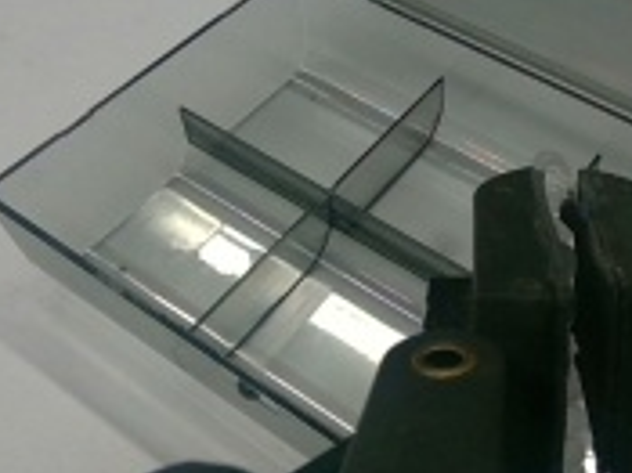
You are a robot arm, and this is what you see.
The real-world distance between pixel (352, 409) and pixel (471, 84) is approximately 11.4cm.
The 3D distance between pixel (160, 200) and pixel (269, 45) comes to 6.4cm.
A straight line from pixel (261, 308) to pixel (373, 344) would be 3.4cm long.
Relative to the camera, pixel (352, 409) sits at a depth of 21.9cm.
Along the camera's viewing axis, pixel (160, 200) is 27.0cm out.
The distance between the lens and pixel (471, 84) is 25.9cm.
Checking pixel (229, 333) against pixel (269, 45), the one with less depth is pixel (229, 333).
